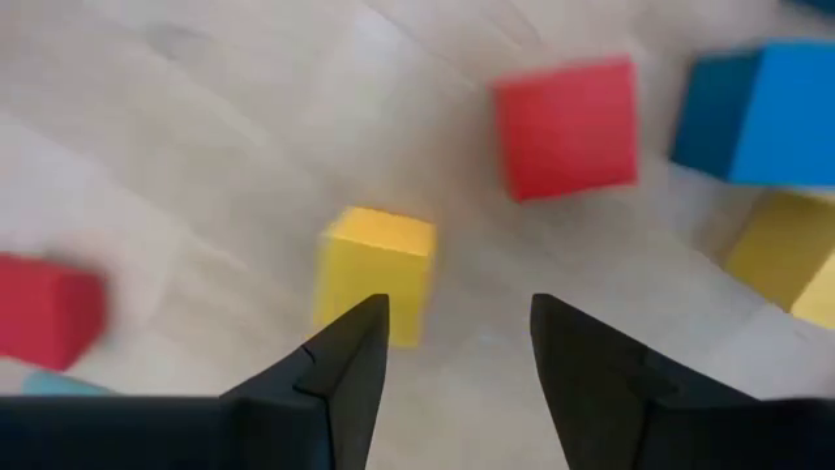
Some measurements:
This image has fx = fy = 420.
The red cube @ (568, 124) doesn't move. Which way, right or left, does the yellow cube @ (377, 266) need to travel in the image to reach it?
right
Locate the red cube @ (568, 124) first; is the blue block @ (765, 111) on its left or right side in the image?
right
Relative to where the red cube @ (568, 124) is in the frame, is the yellow cube @ (377, 266) up or down?
down
